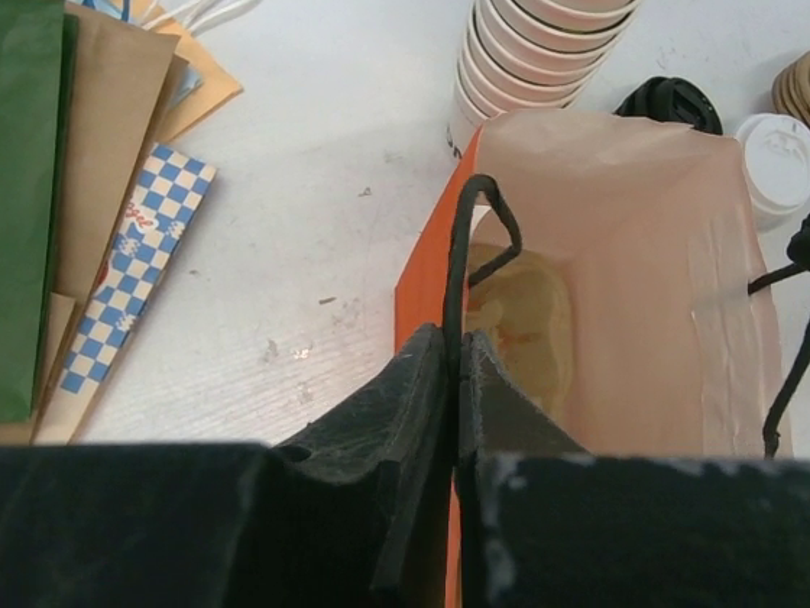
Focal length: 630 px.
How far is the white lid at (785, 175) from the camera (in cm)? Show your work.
True span ≈ 8.1 cm
Opposite edges: (771, 115), (794, 210)
Apparent span = sqrt((794 - 771)^2 + (210 - 115)^2) = 98 px
Distance from the camera = focal length * true span / apparent span = 630 * 8.1 / 98 = 52.1 cm
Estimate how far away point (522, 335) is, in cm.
37.6
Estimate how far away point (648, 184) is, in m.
0.285
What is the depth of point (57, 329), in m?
0.386
